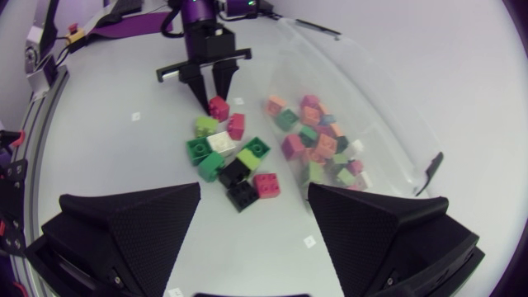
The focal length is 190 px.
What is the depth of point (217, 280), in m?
0.176
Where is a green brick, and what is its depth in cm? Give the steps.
Position in the image: (211, 165)
Opposite edges: (202, 177), (222, 156)
Size in pixels = √((222 - 202)² + (177 - 156)²) = 29 px
Physical size ≈ 3.9 cm
Distance from the camera = focal length · physical size / size in pixels = 190 · 3.9 / 29 = 25.6 cm
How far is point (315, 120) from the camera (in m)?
0.224
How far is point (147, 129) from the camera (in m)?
0.271
